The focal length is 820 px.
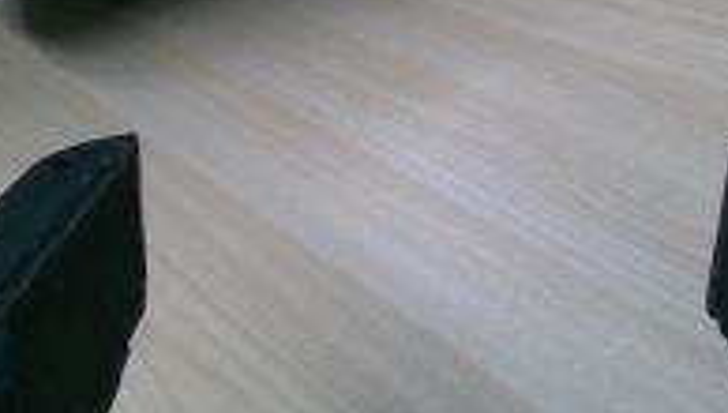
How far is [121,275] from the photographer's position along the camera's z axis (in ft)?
0.288

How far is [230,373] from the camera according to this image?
0.570 feet

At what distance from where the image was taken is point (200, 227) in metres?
0.200

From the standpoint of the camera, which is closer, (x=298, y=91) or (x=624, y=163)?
(x=624, y=163)

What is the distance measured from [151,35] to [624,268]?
0.165 metres

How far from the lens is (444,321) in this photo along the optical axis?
0.167 metres

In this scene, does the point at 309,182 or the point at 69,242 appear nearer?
the point at 69,242

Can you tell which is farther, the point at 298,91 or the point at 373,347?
the point at 298,91

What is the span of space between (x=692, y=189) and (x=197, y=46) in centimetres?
14.8

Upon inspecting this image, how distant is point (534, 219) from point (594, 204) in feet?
0.042

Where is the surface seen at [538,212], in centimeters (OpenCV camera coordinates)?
(3.7, 0.1, 17.6)

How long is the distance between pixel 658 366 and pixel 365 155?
3.25 inches

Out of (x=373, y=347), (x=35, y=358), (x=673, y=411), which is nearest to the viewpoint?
(x=35, y=358)

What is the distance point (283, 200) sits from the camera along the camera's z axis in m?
0.198

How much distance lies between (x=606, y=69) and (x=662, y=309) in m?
0.065

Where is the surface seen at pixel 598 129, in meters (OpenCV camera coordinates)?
(0.053, -0.018, 0.185)

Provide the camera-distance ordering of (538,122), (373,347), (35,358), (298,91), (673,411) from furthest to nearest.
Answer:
(298,91)
(538,122)
(373,347)
(673,411)
(35,358)

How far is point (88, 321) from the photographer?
7.9 cm

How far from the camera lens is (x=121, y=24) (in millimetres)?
265

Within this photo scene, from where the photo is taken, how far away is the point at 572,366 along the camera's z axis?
0.507ft

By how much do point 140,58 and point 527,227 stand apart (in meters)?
0.138

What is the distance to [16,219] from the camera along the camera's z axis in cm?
7.6

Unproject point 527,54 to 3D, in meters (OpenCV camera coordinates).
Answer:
(0.041, -0.039, 0.205)
